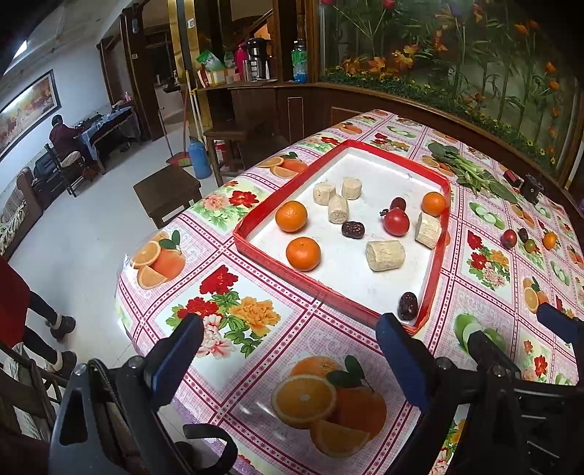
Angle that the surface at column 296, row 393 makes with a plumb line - 86 deg
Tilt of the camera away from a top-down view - 45 deg
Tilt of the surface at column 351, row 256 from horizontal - 2 deg
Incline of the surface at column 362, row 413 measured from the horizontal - 1 deg
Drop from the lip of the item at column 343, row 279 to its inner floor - 2.7 centimetres
